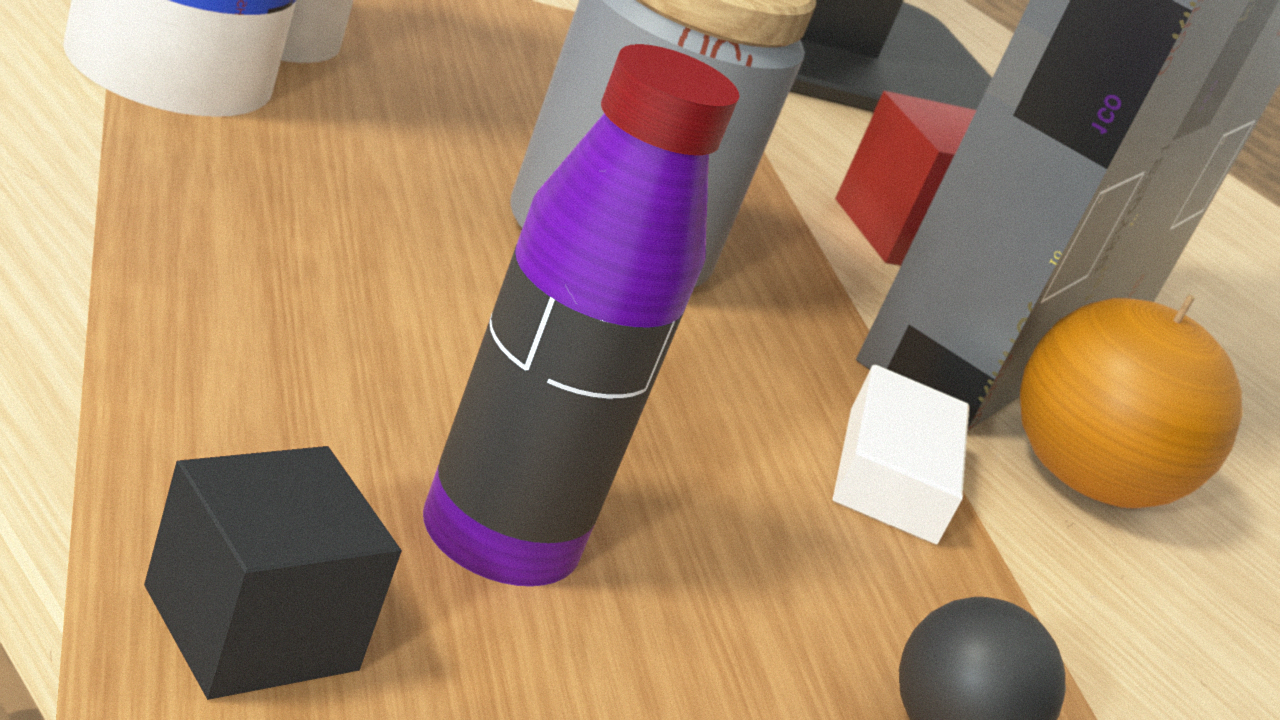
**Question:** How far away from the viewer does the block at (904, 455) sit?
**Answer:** Somewhere near 0.538 m.

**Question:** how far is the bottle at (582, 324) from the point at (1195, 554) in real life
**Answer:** Around 0.287 m.

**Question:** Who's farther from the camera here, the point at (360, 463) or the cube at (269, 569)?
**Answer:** The more distant is the point at (360, 463).

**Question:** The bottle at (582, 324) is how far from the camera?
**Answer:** Approximately 0.411 m.

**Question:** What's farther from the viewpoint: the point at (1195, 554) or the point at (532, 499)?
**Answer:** the point at (1195, 554)

